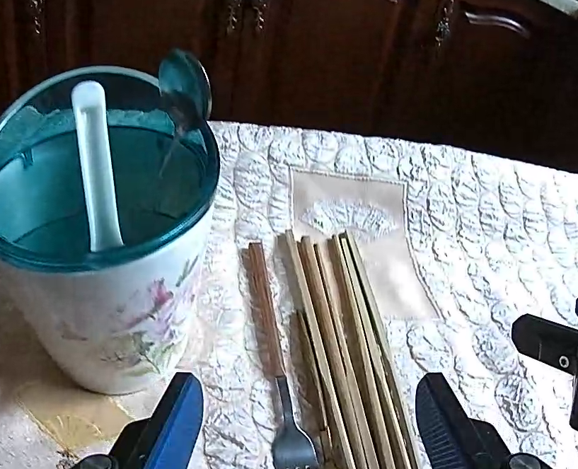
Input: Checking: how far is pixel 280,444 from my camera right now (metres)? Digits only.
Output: 0.215
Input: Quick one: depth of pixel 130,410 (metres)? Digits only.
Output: 0.217
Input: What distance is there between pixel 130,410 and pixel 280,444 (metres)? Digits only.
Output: 0.086
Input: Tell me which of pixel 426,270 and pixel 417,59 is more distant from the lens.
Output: pixel 417,59
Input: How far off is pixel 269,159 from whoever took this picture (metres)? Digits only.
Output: 0.355
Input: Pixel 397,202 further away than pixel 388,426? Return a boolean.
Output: true
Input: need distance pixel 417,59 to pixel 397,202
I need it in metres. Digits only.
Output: 0.667
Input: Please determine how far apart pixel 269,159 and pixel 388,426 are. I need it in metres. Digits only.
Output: 0.225
